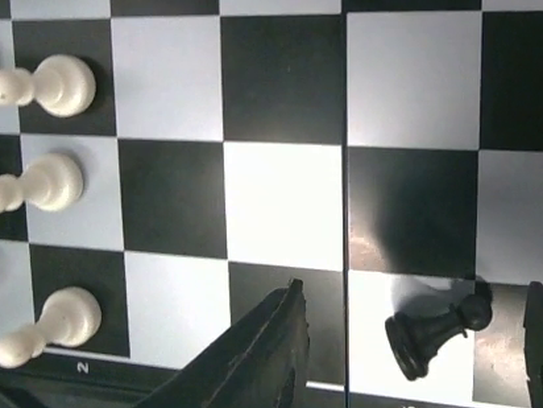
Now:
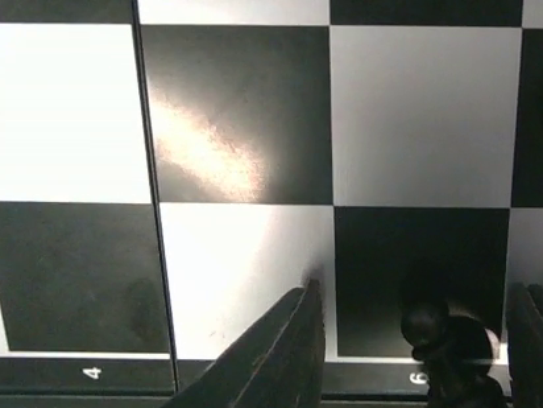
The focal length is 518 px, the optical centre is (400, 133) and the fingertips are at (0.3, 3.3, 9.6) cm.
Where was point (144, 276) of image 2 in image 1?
[332, 325]
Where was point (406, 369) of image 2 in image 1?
out of view
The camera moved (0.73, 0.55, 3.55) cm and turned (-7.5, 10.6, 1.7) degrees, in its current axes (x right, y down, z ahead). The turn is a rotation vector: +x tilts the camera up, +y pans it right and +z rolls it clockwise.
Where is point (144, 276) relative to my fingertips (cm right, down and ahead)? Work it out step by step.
Match in image 1: (332, 325)
Lens distortion: small
Without the rotation = (332, 325) rotated by (7.5, -10.6, -1.7) degrees = (240, 260)
Parallax in x = 240 - 144 = 96 px
Pixels from centre = 240 - 400 = -160 px
Depth = (focal length * move right - pixels from centre * move ahead) / parallax = (518 * 0.73 - (-160) * 3.55) / 96 = (378.14 - (-568)) / 96 = 946.14 / 96 = 9.9 cm
Right of the camera = (x - centre x) * depth / focal length = (144 - 400) * 9.9 / 518 = -4.9 cm
Down from the camera = (y - centre y) * depth / focal length = (276 - 133) * 9.9 / 518 = 2.7 cm
Offset = (right, down, depth) - fingertips = (-4.9, 2.7, 9.9) - (0.3, 3.3, 9.6) = (-5.2, -0.6, 0.3) cm
Would closing now pinch that exact spot? no
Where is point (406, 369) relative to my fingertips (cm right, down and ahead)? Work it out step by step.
Match in image 1: out of view, so can't triangulate
Depth by eye ~ 10.1 cm
Right of the camera = (x - centre x) * depth / focal length = (406 - 400) * 10.1 / 518 = 0.1 cm
Down from the camera = (y - centre y) * depth / focal length = (369 - 133) * 10.1 / 518 = 4.6 cm
Offset = (right, down, depth) - fingertips = (0.1, 4.6, 10.1) - (0.3, 3.3, 9.6) = (-0.2, 1.3, 0.5) cm
Would closing now pinch that exact spot? maybe
